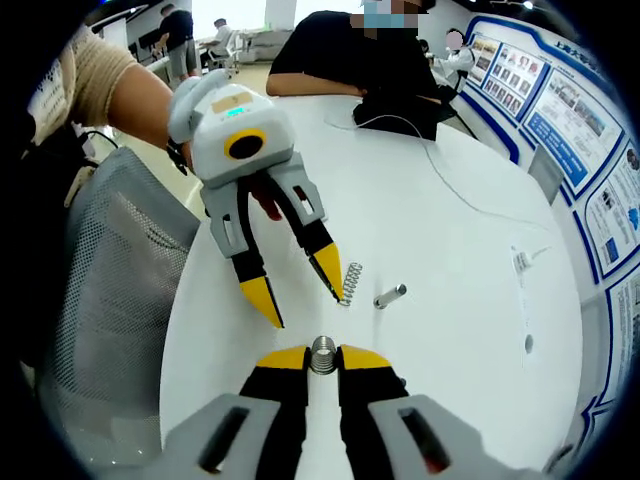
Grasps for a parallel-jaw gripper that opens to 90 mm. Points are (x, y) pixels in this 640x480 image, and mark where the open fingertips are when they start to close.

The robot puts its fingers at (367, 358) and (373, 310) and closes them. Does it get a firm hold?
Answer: No

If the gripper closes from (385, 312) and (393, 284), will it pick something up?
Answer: Yes

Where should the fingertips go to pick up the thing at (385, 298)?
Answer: [[386, 312], [392, 284]]

